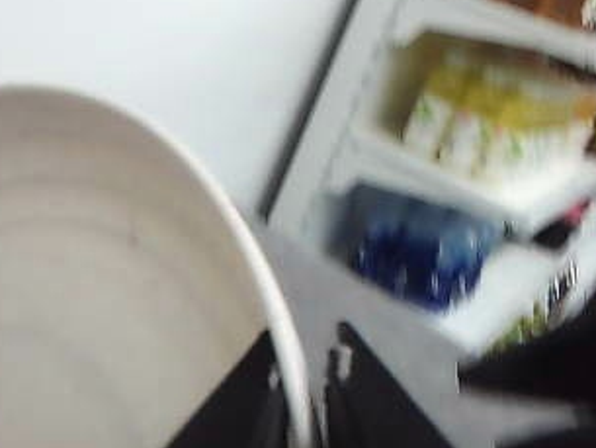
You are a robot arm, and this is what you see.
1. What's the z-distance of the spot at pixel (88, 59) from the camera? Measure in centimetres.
106.0 centimetres
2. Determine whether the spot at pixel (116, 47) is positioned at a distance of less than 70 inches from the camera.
Yes
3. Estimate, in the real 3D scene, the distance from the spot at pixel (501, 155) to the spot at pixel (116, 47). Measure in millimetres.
770 millimetres
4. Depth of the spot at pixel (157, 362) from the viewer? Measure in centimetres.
15.7 centimetres
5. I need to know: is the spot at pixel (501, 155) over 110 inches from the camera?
No
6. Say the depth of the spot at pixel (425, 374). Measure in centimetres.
79.2 centimetres
